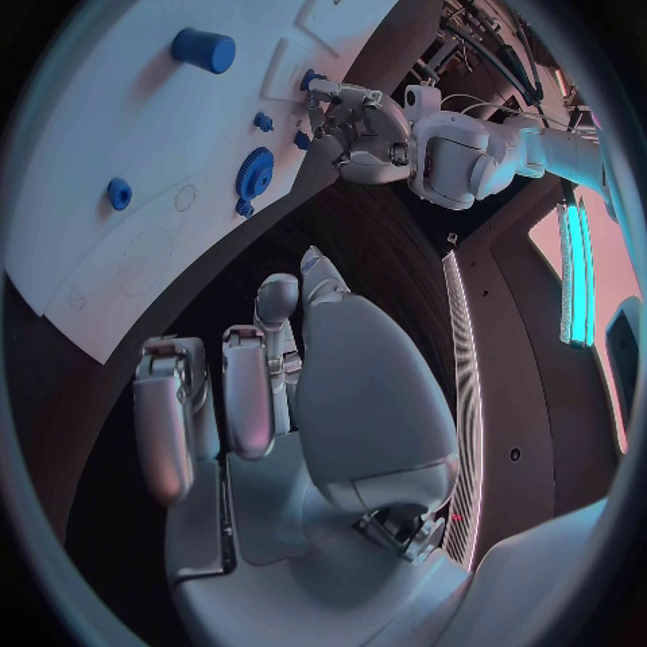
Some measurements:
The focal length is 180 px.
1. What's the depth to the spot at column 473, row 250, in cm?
That's 196.7 centimeters.
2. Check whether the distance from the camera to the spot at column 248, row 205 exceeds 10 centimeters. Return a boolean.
True
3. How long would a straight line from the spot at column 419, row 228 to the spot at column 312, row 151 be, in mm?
Roughly 2490 millimeters in a straight line.
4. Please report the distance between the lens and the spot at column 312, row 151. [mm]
308 millimeters, roughly.
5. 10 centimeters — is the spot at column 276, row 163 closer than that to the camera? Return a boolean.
False
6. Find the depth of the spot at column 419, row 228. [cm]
218.6 centimeters.
